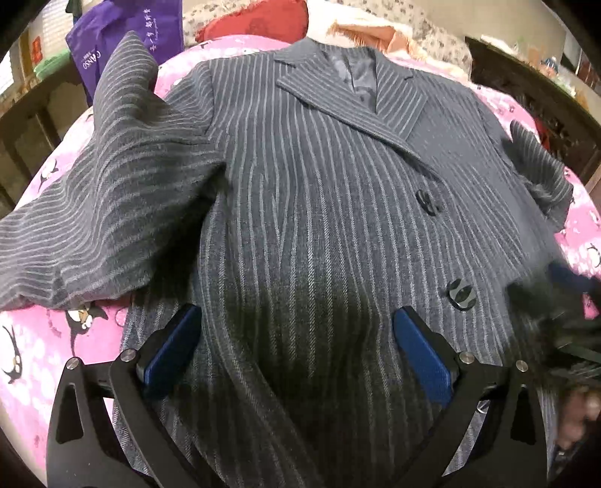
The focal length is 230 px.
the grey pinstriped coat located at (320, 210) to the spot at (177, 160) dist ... 7.9 centimetres
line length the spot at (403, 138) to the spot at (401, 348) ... 16.2 centimetres
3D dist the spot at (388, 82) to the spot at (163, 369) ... 30.8 centimetres
